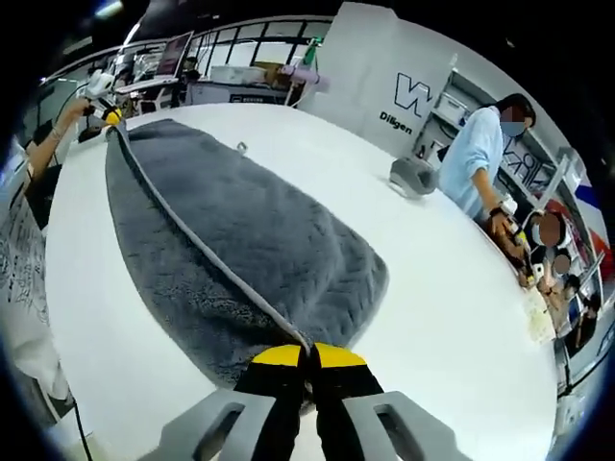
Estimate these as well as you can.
Depth to point 408,311, please. (in centimetres) No need to be exact.

23 cm

Between the towel at 240,250 and the tabletop at 452,317, how far is it (centimetres)? No need to be exact.

31 cm

How far is the tabletop at 452,317 from me, looking through this camera (centimetres)? No need to be exact.

24 cm

How far is point 356,269 away from point 442,395 (centimetres)? No need to be exact.

20 cm

Please estimate how far point 179,129 lies from point 204,109. (in centimetres) No need to be exact.

37 cm

How far away from the viewer does the towel at 240,250 sit (centimetres)? No need to be exact.

19 cm

need distance point 408,311 to point 360,297
(in centimetres) No need to be exact.

8 cm

